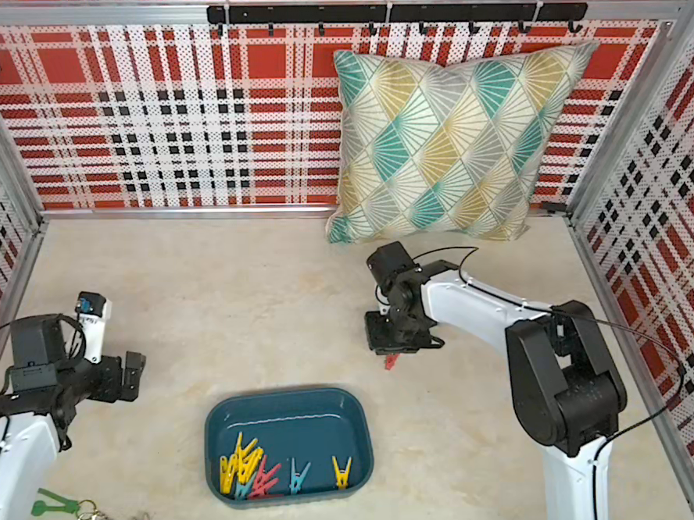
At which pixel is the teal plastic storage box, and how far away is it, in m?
(332, 421), 0.933 m
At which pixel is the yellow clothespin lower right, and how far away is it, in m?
(341, 475), 0.866 m
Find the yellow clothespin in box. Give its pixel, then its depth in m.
(241, 464), 0.867 m
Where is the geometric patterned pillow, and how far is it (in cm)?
(453, 148), 95.6 cm
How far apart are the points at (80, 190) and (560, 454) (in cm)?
105.9
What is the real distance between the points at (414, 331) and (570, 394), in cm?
32.1
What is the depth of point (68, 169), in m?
1.21
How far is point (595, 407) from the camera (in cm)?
56.7
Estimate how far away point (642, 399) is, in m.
0.97
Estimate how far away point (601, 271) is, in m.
1.20
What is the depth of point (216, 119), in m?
1.12
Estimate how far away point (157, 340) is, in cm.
104.0
